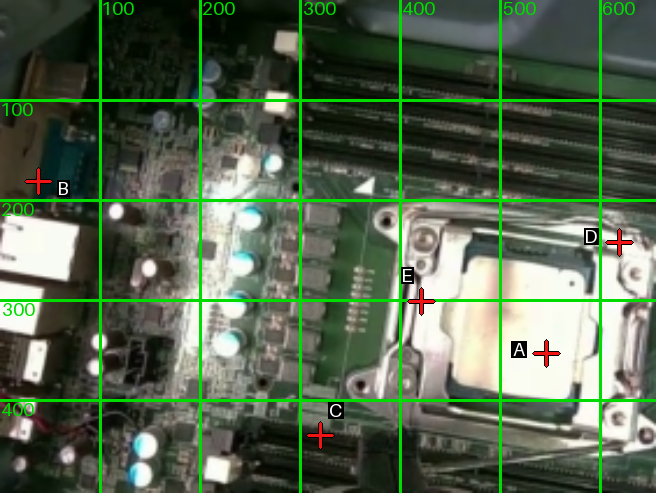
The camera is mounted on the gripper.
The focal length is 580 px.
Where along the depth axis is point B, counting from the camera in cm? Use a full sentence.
In camera coordinates, point B has a depth of 18.6 cm.
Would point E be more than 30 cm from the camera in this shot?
No
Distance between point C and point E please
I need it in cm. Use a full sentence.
The real-world distance between point C and point E is approximately 5.4 cm.
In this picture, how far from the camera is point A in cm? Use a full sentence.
The z-distance from the camera to point A is 18.2 cm.
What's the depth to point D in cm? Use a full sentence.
In this image, the depth of point D is roughly 18.6 cm.
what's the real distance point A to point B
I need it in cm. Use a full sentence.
From point A to point B it is 17.2 cm.
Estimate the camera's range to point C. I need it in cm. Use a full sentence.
Point C sits 18.9 cm from the camera.
